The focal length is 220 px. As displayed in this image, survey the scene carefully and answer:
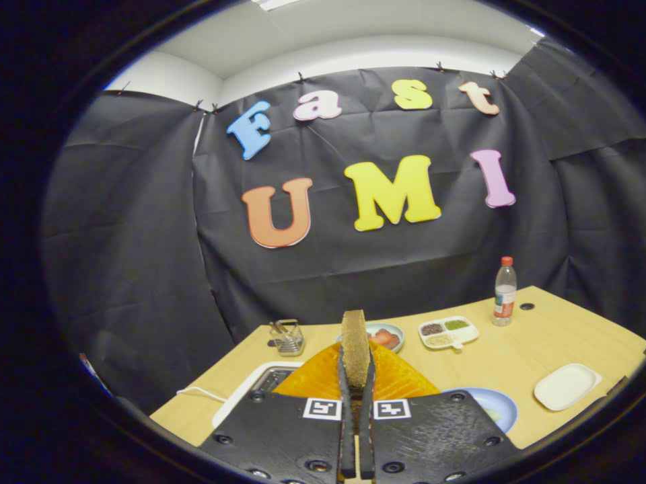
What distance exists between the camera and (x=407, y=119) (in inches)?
30.25

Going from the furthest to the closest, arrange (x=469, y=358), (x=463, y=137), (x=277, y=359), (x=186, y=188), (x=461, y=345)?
(x=186, y=188) → (x=463, y=137) → (x=277, y=359) → (x=461, y=345) → (x=469, y=358)

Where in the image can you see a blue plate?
[496, 405]

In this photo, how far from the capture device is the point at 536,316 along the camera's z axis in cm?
36.1

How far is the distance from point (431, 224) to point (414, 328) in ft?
1.545

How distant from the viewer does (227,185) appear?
0.928m

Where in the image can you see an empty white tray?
(566, 386)

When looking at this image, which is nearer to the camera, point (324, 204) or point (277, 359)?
point (277, 359)

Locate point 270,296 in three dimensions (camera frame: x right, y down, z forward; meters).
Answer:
(-0.243, 0.270, 0.919)

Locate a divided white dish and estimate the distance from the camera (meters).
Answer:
(447,331), 0.496 meters

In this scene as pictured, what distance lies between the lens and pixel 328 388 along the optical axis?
77mm

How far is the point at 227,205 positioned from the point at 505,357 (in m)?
1.182

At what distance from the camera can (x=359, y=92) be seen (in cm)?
79.6

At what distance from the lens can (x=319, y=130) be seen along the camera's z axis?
85.8cm

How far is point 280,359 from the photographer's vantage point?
544 millimetres

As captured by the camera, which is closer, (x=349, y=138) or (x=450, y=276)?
(x=450, y=276)

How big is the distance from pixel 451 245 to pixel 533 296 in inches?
16.88

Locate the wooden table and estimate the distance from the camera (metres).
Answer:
(520, 353), 0.272 metres

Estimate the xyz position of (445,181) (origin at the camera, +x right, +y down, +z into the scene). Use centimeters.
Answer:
(49.5, -29.8, 75.9)

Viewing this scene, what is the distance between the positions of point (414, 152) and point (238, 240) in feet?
2.878

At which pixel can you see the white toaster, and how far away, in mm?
(262, 383), 247 mm

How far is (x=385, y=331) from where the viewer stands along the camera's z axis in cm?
59.0

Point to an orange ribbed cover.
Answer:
[392, 376]
